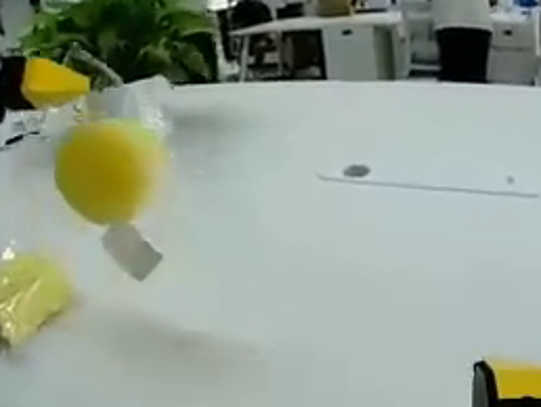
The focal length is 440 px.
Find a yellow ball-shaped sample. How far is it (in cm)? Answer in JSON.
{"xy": [107, 168], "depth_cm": 28.0}
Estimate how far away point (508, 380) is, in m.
0.080
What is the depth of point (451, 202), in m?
0.462
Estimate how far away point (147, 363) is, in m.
0.314
